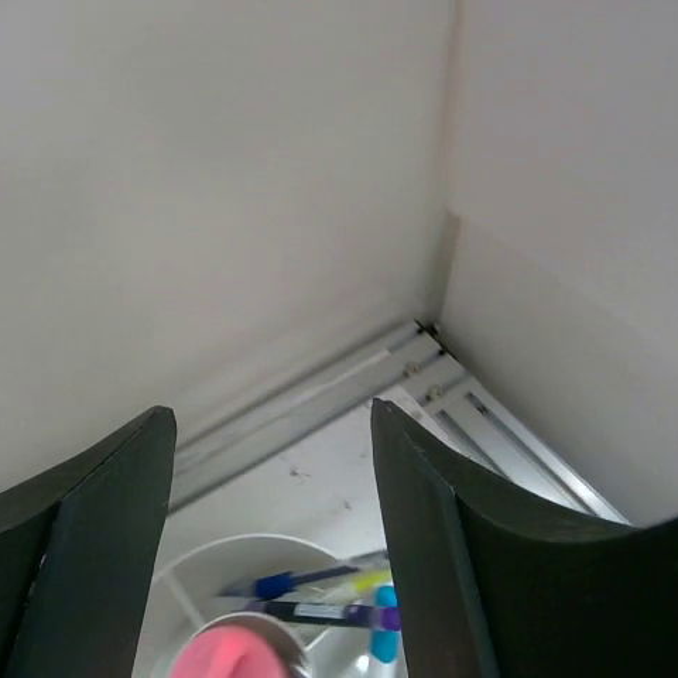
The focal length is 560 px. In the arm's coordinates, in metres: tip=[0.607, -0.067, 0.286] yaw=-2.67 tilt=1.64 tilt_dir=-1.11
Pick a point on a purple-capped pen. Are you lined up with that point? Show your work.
Purple-capped pen: pixel (300, 613)
Spot straight below the gripper: (319, 598)
Offset right in the image ≈ -0.009 m
Offset up in the image ≈ -0.007 m
Image right, in the arm's axes = (cos(yaw), sin(yaw)) = (cos(-2.67), sin(-2.67)) = (-0.891, -0.454)
Image up, in the arm's axes = (-sin(yaw), cos(yaw)) = (0.454, -0.891)
Move = offset right × image right + offset up × image up = -0.009 × (-0.891, -0.454) + (-0.007) × (0.454, -0.891) = (0.005, 0.010) m
Goal = tip + move = (0.607, -0.067) + (0.005, 0.010) = (0.612, -0.057) m
Distance to move = √(0.005² + 0.010²) = 0.011 m
Lined up (within 0.02 m)? 0.011 < 0.02, so yes
